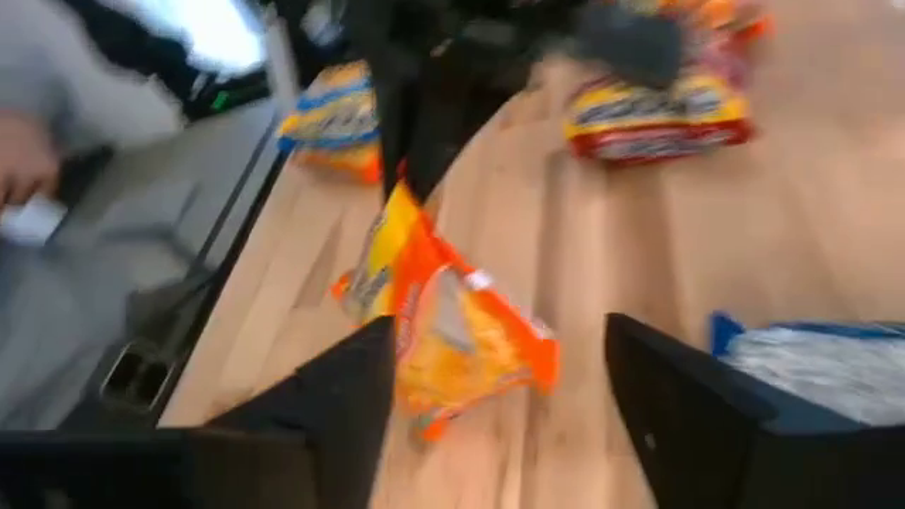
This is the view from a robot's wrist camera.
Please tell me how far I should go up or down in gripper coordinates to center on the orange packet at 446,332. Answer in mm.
42 millimetres down
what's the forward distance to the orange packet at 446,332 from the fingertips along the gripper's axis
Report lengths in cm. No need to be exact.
7 centimetres
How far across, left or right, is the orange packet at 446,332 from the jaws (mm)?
18 millimetres left
